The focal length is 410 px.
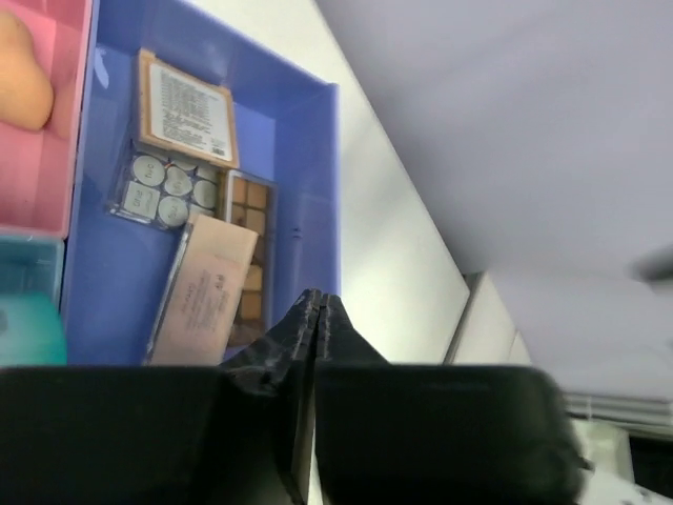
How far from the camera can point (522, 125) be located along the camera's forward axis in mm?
450

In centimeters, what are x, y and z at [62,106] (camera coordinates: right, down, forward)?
(-13.6, -7.4, 20.2)

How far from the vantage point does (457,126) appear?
0.483 metres

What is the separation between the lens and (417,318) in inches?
19.23

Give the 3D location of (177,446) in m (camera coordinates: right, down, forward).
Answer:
(-0.012, 0.014, 0.030)

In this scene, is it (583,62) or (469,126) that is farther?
(469,126)

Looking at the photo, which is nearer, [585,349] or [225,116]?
[225,116]

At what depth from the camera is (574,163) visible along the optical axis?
45.1 centimetres

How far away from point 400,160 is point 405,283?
0.567ft

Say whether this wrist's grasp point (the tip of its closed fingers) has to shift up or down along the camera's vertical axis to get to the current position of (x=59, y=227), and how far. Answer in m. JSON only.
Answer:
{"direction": "up", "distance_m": 0.029}

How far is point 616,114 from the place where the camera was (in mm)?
402

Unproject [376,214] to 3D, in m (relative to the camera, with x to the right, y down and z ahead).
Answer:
(0.044, -0.046, 0.456)

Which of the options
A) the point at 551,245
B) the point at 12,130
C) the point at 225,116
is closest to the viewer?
the point at 12,130

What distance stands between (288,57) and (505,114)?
0.241 meters

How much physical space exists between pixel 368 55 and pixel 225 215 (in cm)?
29.9

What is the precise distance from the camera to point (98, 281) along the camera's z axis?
0.243 m

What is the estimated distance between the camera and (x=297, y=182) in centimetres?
32.9

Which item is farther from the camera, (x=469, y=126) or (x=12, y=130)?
(x=469, y=126)

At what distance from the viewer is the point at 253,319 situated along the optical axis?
30.9 centimetres

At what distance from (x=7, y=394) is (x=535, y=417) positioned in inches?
1.61

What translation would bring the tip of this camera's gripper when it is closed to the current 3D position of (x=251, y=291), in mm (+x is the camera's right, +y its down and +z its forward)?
(-57, 10, 158)

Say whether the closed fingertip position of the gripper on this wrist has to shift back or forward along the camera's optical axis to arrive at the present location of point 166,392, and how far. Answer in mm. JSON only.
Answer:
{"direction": "back", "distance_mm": 117}

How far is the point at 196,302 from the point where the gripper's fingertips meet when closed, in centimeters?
13.7

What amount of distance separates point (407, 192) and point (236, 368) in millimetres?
453

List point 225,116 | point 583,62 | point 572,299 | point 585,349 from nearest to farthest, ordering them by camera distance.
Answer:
point 225,116, point 583,62, point 572,299, point 585,349

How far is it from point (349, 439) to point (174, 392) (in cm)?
1.4

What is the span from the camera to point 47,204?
20.1cm
